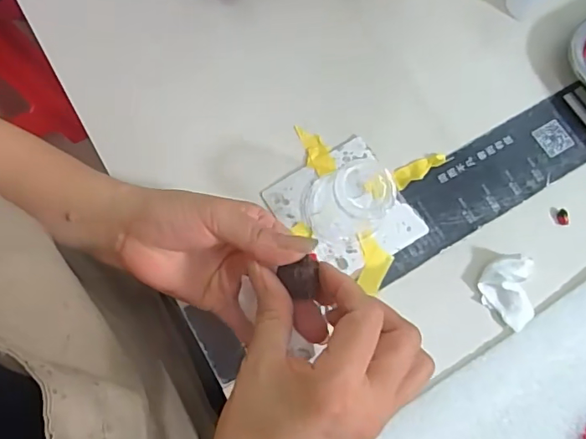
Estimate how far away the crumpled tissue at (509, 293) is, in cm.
34.7
